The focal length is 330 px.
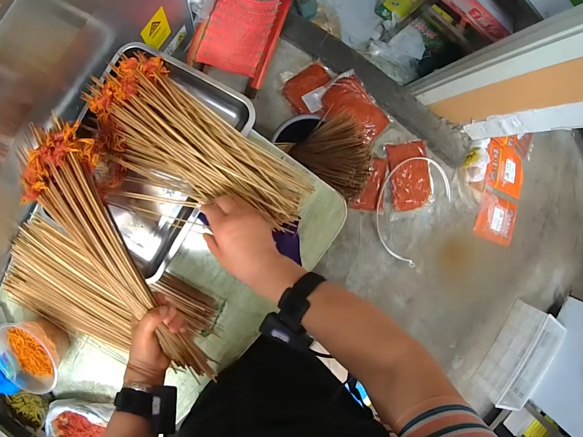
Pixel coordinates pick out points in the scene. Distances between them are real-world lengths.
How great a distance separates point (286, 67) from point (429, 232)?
0.848 m

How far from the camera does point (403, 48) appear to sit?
4.275 feet

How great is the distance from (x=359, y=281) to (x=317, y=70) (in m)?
0.799

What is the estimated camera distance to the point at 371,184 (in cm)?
119.7

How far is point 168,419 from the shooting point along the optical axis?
0.346 metres

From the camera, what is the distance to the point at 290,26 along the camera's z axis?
104.7 centimetres

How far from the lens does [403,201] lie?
1.233 meters

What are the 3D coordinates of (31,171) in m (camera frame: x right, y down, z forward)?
(-0.343, -0.064, 0.334)

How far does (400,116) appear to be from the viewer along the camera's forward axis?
119.3 centimetres

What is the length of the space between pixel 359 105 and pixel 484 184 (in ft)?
2.288

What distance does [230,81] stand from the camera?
105.6 cm

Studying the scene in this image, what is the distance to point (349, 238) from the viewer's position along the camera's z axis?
1.236 metres

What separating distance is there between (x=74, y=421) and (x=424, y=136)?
59.68 inches

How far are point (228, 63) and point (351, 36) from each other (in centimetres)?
88.3

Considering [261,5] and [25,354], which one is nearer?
[25,354]

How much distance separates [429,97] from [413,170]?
11.57 inches

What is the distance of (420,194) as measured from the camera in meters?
1.244

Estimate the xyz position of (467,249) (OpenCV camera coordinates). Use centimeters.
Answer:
(79.2, 13.9, 129.9)

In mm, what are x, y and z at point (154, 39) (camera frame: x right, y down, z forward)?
(-290, -414, 618)
